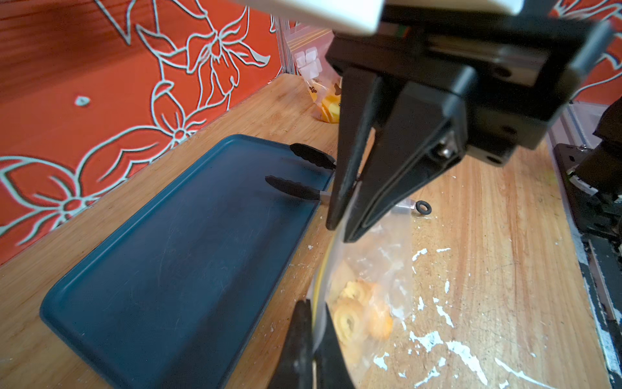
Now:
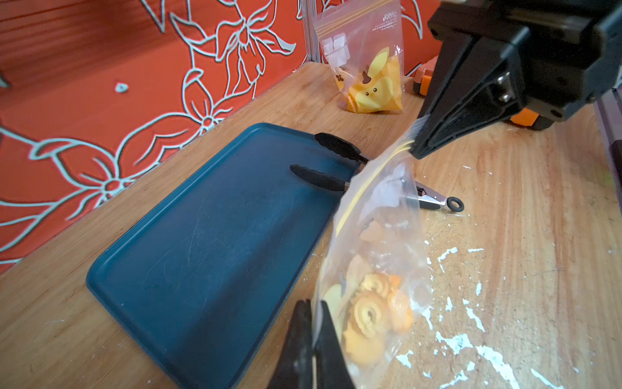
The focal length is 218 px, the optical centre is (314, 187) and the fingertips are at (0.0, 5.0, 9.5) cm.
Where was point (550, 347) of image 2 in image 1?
[510, 335]
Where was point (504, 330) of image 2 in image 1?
[470, 324]
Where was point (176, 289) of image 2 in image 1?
[145, 313]
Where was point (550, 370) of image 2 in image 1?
[511, 357]
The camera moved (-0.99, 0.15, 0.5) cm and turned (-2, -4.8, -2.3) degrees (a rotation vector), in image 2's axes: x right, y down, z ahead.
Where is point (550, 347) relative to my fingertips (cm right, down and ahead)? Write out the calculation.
Same point in image 1: (510, 335)
Lens distortion: small
With the camera's turn undone = (510, 335) rotated by (2, 4.8, 2.3) degrees = (534, 344)
Disparity in x = 534 − 550 = -16 px
Pixels from centre = 534 − 314 = 220 px
Depth = (focal length × move right − pixels from centre × move ahead) / disparity = (218 × (-0.99) − 220 × 0.5) / (-16) = (-215.82 − 110) / (-16) = -325.82 / (-16) = 20.4 cm
Right of the camera ≈ 22.1 cm
Down from the camera ≈ 14.0 cm
Offset = (right, down, depth) − fingertips = (22.1, 14.0, 20.4) − (0.0, 5.0, 9.5) = (22.1, 9.0, 10.9) cm
Between the fingers? no
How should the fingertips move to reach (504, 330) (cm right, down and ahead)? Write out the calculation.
Same point in image 1: (470, 324)
Lens distortion: small
With the camera's turn undone = (470, 324) rotated by (2, 4.8, 2.3) degrees = (490, 329)
Disparity in x = 490 − 504 = -14 px
Pixels from centre = 490 − 314 = 176 px
Depth = (focal length × move right − pixels from centre × move ahead) / disparity = (218 × (-0.99) − 176 × 0.5) / (-14) = (-215.82 − 88) / (-14) = -303.82 / (-14) = 21.7 cm
Right of the camera ≈ 18.9 cm
Down from the camera ≈ 13.4 cm
Offset = (right, down, depth) − fingertips = (18.9, 13.4, 21.7) − (0.0, 5.0, 9.5) = (18.9, 8.4, 12.2) cm
Between the fingers? no
